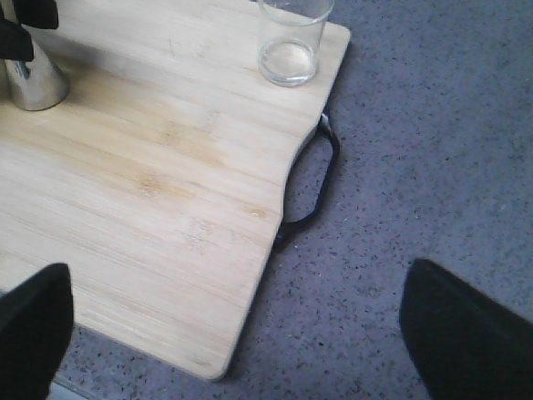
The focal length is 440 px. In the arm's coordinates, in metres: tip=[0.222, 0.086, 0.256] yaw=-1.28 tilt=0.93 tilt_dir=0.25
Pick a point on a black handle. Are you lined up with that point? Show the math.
Black handle: at (289, 229)
Where the gripper would land if lowered vertically: (236, 378)
Offset right in the picture ≈ 0.034 m
Offset up in the picture ≈ 0.080 m
Picture right, in the arm's axes = (cos(yaw), sin(yaw)) = (cos(-1.28), sin(-1.28)) = (0.287, -0.958)
Picture up, in the arm's axes = (-sin(yaw), cos(yaw)) = (0.958, 0.287)
Move = offset right * picture right + offset up * picture up = 0.034 * (0.287, -0.958) + 0.080 * (0.958, 0.287) = (0.086, -0.010) m
Goal = tip + move = (0.222, 0.086) + (0.086, -0.010) = (0.308, 0.076) m
Length of the move = sqrt(0.086^2 + (-0.010)^2) = 0.087 m
Lined up (within 0.02 m)? 0.087 >= 0.02, so no
